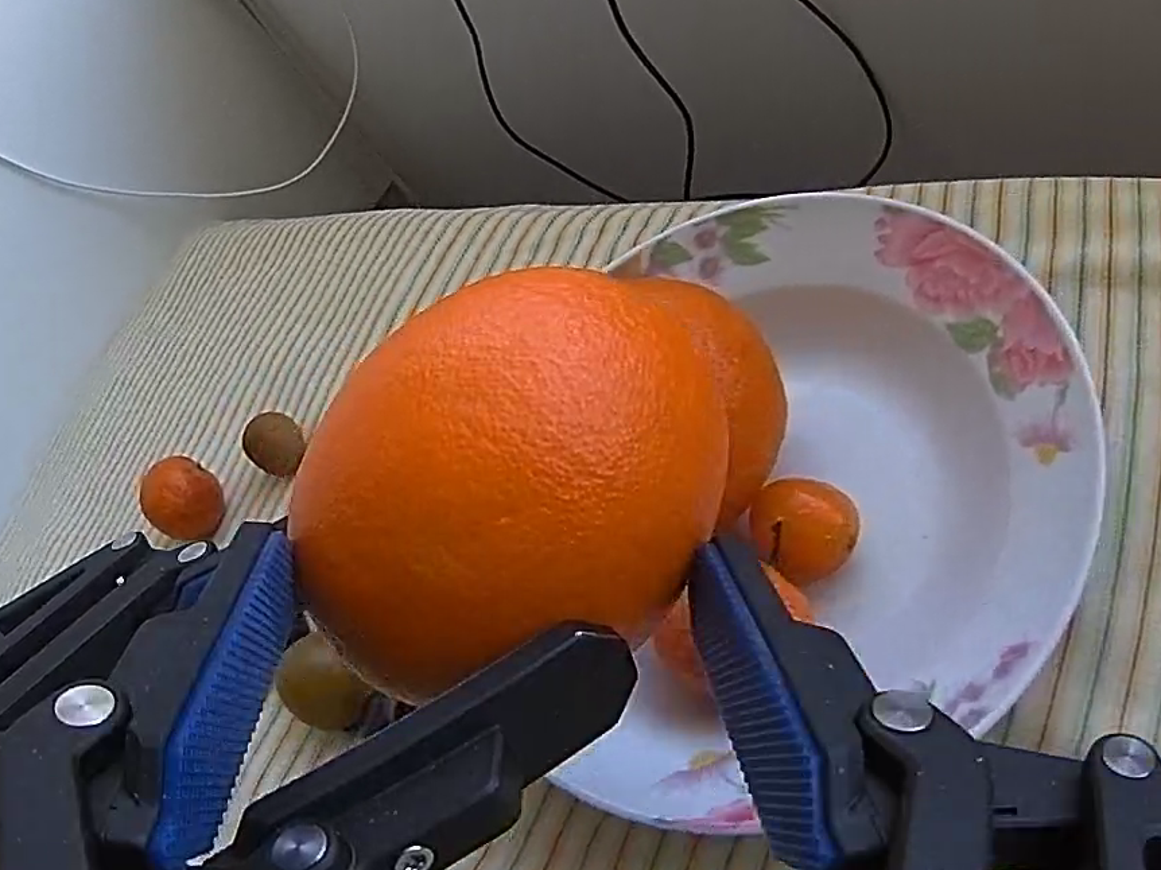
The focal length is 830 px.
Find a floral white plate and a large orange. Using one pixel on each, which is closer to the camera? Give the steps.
Floral white plate: pixel (938, 380), depth ≈ 19.6 cm
Large orange: pixel (519, 465), depth ≈ 10.1 cm
Compare the depths: 10.1 < 19.6
Closer to the camera: large orange
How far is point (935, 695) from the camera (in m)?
0.143
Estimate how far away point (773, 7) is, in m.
0.390
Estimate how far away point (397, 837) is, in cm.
7.5
